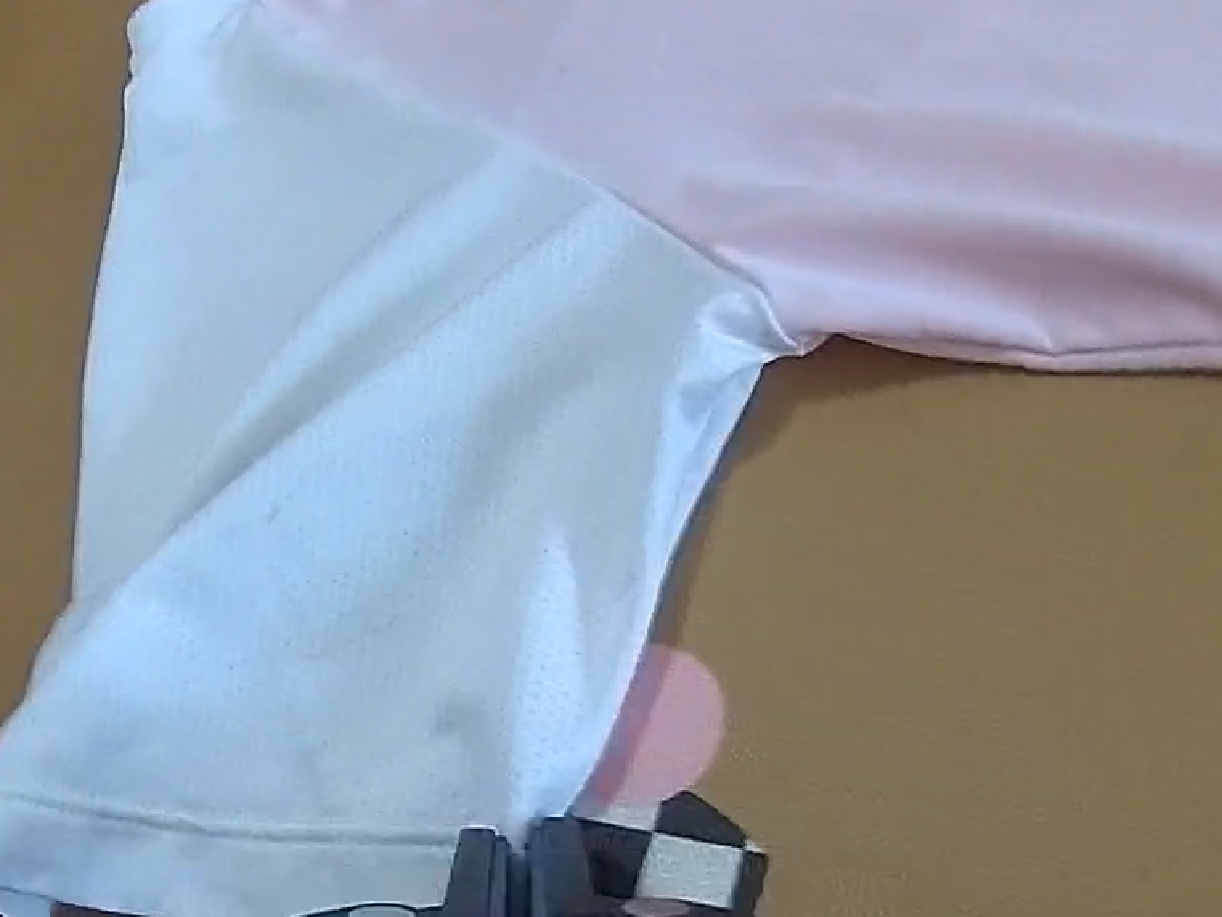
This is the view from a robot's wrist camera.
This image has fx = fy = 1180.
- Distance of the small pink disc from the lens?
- 19.1 centimeters
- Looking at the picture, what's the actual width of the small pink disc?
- 1.7 centimeters
